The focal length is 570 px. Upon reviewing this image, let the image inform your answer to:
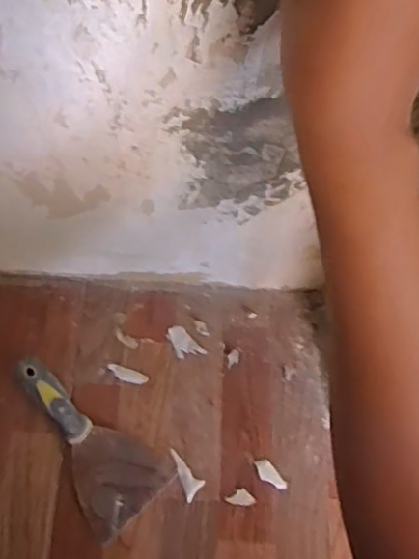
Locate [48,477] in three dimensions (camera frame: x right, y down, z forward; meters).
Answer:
(-0.174, 0.210, 0.637)

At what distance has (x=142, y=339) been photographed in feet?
2.28

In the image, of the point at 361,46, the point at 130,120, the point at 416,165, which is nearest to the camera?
the point at 361,46

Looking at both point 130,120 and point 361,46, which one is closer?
point 361,46

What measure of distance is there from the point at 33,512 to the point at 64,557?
5.4 centimetres

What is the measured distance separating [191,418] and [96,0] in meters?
0.47

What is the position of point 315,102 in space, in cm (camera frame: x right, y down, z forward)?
(4.9, -8.2, 26.1)

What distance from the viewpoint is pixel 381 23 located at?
0.746 ft

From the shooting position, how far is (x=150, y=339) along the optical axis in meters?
0.70

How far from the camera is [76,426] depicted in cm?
64.8

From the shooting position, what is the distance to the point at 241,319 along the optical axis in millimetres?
726

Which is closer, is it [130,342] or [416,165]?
[416,165]

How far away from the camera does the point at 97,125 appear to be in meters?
0.44

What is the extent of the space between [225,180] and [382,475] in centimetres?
28.8

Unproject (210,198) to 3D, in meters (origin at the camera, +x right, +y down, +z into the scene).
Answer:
(0.001, -0.077, 0.532)

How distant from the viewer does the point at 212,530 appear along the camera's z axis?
63.3 centimetres

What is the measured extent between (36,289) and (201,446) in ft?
0.89

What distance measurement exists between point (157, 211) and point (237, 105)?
6.98 inches

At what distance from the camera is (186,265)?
68.8 cm

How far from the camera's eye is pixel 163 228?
0.58 meters

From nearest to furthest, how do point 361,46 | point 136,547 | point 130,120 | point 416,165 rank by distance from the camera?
point 361,46, point 416,165, point 130,120, point 136,547

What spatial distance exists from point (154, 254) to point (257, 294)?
0.533ft

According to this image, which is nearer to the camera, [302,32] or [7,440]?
[302,32]
